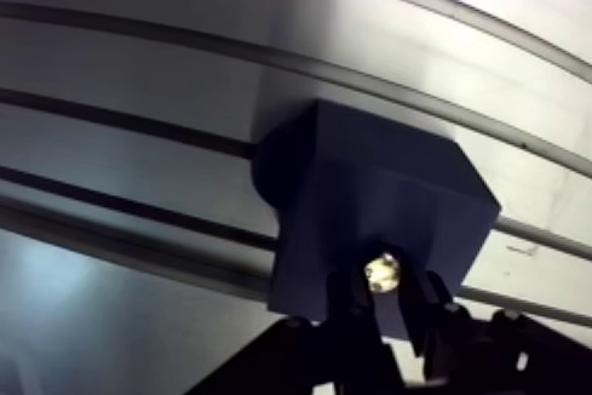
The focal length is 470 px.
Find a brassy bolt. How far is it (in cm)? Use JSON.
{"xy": [383, 272], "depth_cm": 17.4}
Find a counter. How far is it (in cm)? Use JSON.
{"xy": [588, 158], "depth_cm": 22.4}
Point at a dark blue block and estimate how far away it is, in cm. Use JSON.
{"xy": [358, 194], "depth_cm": 16.5}
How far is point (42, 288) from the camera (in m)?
0.268
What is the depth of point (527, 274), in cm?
26.3
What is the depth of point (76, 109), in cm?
22.6
